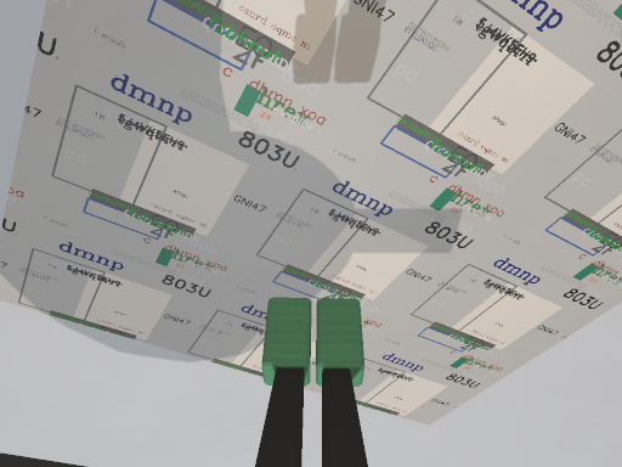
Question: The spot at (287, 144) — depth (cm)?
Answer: 13.5

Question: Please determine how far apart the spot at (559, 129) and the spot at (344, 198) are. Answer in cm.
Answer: 6.3

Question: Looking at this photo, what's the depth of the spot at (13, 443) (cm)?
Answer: 25.9

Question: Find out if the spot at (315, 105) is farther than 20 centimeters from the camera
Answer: no

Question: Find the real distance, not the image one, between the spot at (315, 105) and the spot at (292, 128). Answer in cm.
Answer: 0.9

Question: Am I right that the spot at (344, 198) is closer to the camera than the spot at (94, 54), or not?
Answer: no

